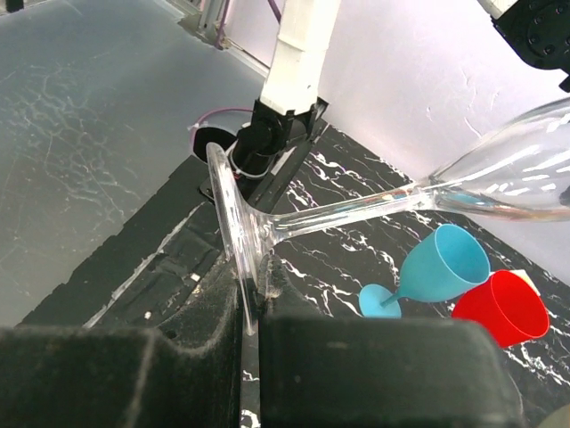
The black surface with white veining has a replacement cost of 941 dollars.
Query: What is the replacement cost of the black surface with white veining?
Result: The replacement cost of the black surface with white veining is 941 dollars.
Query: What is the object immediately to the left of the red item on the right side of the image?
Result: A light blue goblet
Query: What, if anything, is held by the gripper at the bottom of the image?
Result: The gripper is holding a clear stemmed glass by its base.
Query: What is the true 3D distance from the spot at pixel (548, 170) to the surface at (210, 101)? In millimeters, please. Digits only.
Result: 616
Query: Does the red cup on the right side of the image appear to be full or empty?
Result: Empty
